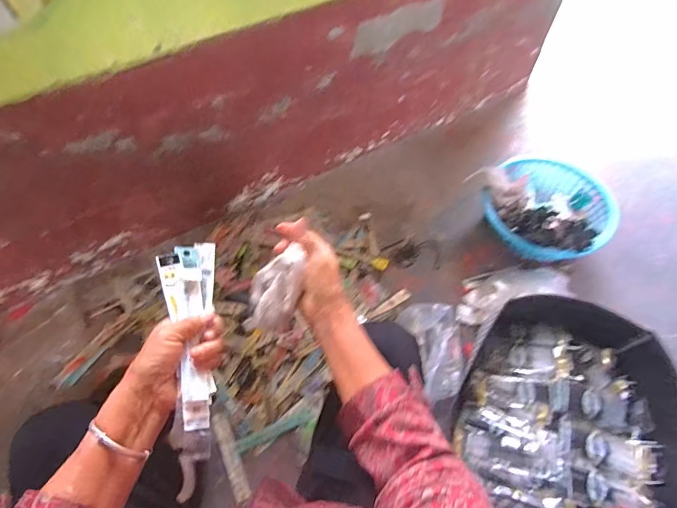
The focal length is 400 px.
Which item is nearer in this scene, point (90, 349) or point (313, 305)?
point (313, 305)

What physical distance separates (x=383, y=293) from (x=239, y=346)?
0.38 m

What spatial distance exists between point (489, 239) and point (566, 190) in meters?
0.26

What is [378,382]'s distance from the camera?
1.320 ft

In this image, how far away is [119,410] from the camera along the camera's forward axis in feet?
1.18

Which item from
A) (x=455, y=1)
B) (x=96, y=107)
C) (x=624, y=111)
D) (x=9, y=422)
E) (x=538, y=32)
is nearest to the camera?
(x=96, y=107)

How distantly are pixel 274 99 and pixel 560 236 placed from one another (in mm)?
773

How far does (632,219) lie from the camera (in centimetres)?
106.9

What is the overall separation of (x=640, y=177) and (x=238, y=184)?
1196mm

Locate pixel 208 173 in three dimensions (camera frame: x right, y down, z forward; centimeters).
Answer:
(-34.0, -21.0, 103.5)

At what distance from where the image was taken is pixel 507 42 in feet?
4.12

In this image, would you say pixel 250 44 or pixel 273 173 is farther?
pixel 273 173

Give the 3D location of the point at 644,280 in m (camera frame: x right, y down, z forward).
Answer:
(0.779, 0.067, 1.008)

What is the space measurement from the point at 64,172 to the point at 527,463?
109.4 cm

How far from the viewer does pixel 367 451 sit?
0.39 m

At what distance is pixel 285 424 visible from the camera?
33.82 inches

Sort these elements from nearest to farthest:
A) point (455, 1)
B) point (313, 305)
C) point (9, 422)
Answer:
1. point (313, 305)
2. point (9, 422)
3. point (455, 1)

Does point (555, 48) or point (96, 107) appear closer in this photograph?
point (96, 107)

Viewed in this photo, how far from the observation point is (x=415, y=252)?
42.46 inches

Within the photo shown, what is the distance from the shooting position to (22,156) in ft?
2.55

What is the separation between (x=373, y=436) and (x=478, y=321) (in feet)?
2.12

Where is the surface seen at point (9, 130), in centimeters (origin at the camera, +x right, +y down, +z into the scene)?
(-60.8, -22.9, 73.1)

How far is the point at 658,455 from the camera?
71.6 centimetres
